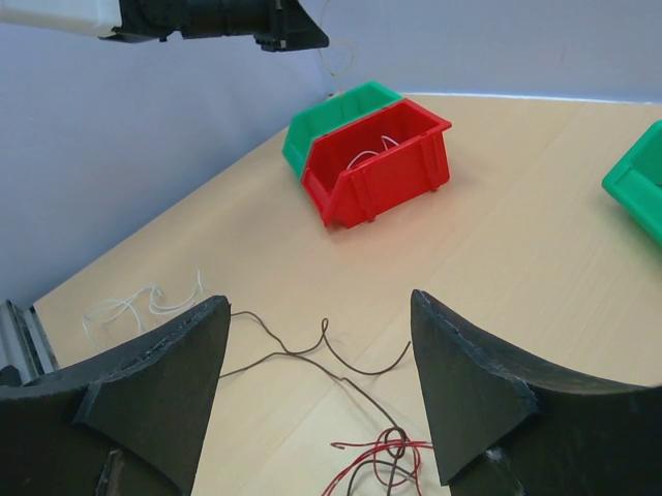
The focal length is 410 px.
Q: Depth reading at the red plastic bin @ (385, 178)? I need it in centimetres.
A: 47.1 centimeters
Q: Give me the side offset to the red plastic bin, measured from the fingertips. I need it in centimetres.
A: 6.7 centimeters right
